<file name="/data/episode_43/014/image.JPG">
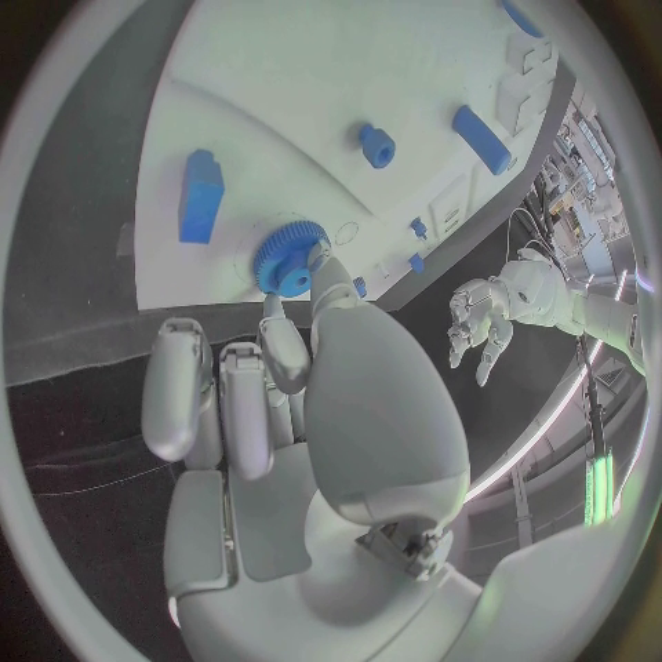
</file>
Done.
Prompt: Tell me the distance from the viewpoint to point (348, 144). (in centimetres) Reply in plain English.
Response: The photo places point (348, 144) at a depth of 6.9 cm.

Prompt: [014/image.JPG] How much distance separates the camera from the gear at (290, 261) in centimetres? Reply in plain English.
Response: From the lens, the gear at (290, 261) is about 12.2 cm away.

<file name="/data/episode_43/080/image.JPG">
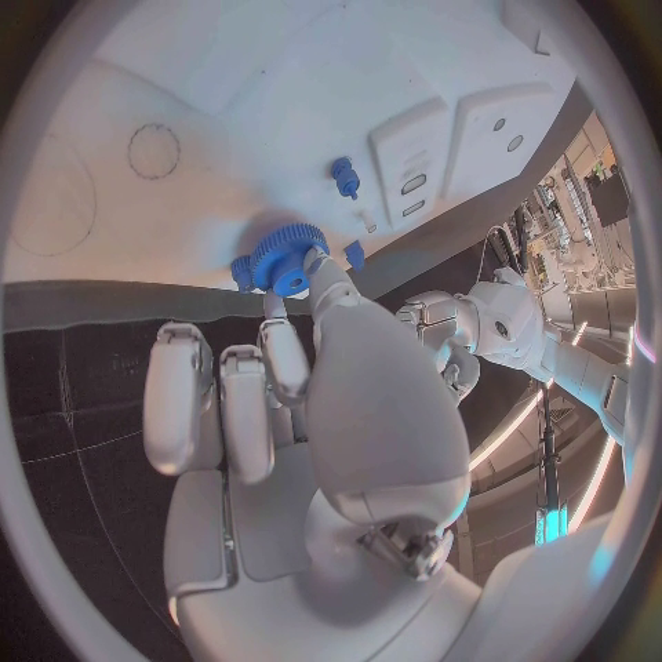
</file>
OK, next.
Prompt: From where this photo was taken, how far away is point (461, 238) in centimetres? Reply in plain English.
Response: In this image, the depth of point (461, 238) is roughly 36.2 cm.

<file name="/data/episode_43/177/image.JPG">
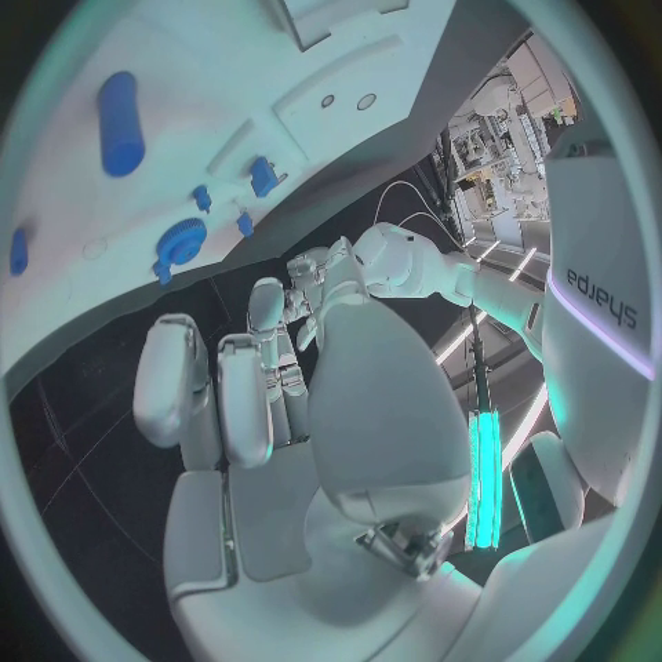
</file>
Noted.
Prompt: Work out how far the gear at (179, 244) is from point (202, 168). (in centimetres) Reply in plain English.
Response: Going straight from the gear at (179, 244) to point (202, 168) covers 7.7 cm.

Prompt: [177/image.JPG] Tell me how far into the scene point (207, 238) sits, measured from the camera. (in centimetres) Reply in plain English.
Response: Measured from the camera, point (207, 238) is 22.3 cm away.

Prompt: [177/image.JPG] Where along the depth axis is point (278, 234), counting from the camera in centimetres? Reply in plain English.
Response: Seen from the camera, point (278, 234) lies at a depth of 46.3 cm.

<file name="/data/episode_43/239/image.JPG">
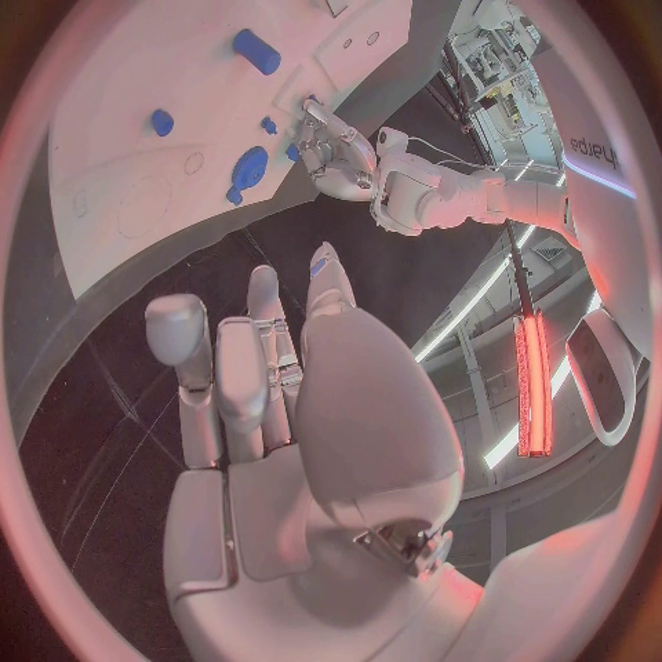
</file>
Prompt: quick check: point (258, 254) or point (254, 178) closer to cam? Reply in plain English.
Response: Weighing point (258, 254) against point (254, 178) for camera distance, the nearer is point (254, 178).

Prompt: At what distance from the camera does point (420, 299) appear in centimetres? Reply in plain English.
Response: The distance between the camera and point (420, 299) comes out to 123.7 cm.

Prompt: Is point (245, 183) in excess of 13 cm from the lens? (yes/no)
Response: Yes

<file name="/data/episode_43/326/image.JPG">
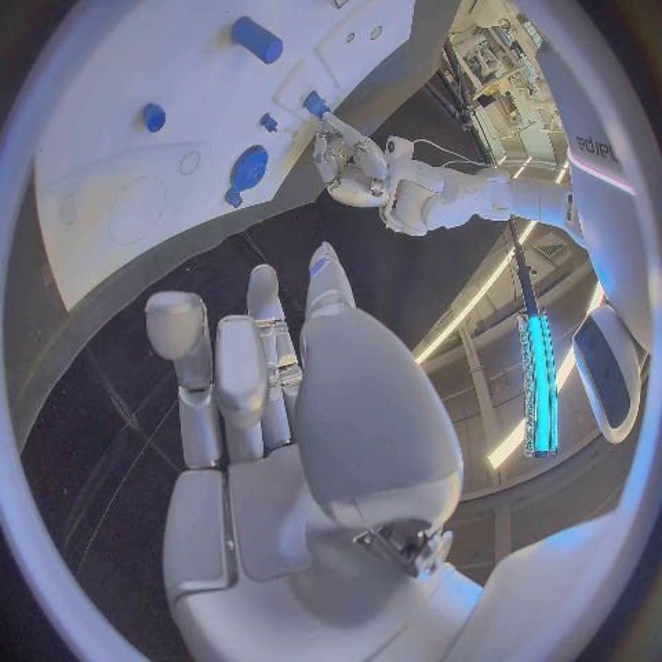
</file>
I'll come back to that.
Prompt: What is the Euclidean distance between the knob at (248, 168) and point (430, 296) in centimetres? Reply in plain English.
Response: Between the knob at (248, 168) and point (430, 296), the distance is 133.0 cm.

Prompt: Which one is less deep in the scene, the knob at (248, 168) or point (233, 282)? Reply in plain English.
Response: Comparing the knob at (248, 168) with point (233, 282), the nearer to the camera is the knob at (248, 168).

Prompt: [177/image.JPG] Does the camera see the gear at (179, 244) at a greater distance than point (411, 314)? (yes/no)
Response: No

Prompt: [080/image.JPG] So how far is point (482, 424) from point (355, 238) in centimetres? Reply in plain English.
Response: Straight-line distance, point (482, 424) to point (355, 238): 146.7 cm.

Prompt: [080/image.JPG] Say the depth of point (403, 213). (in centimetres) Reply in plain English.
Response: Relative to the camera, point (403, 213) sits at a depth of 16.6 cm.

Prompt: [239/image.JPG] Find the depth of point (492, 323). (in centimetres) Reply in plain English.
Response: Judging by eye, point (492, 323) is 246.6 cm from the camera.

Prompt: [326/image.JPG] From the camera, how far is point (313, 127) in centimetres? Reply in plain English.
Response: Judging by eye, point (313, 127) is 25.7 cm from the camera.

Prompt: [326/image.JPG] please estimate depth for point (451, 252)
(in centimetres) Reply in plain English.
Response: Along the camera's viewing axis, point (451, 252) is 111.6 cm out.

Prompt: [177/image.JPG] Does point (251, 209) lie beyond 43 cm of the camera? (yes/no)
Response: No

